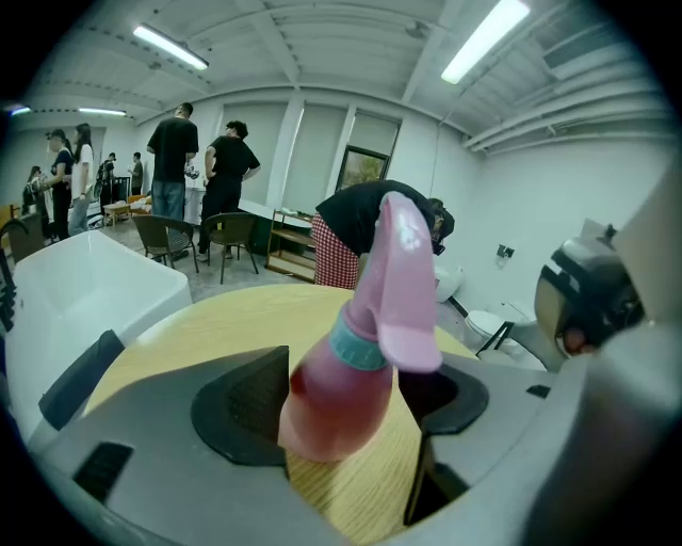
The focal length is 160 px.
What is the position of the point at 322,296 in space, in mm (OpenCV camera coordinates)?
(-40, 52, 313)

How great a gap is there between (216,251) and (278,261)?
2.893ft

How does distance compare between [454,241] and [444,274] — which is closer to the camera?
[444,274]

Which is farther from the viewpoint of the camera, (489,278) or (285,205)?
(285,205)

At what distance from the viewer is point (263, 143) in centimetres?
207.7

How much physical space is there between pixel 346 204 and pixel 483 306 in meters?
2.028

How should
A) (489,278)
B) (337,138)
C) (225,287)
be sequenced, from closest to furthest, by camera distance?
1. (225,287)
2. (489,278)
3. (337,138)

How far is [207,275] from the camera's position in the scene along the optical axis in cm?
126.8

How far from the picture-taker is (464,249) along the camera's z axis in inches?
81.34

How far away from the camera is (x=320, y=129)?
202.7cm

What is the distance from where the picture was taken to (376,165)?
7.323 feet

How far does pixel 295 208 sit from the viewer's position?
249.1 cm

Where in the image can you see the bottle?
(357, 367)

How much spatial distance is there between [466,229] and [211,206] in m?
3.306

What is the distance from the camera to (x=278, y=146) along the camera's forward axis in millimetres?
1999

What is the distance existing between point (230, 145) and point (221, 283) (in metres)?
1.327

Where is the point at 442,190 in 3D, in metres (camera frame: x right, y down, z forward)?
(1.511, -1.217, 2.050)

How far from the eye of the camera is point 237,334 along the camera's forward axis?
18.1 centimetres
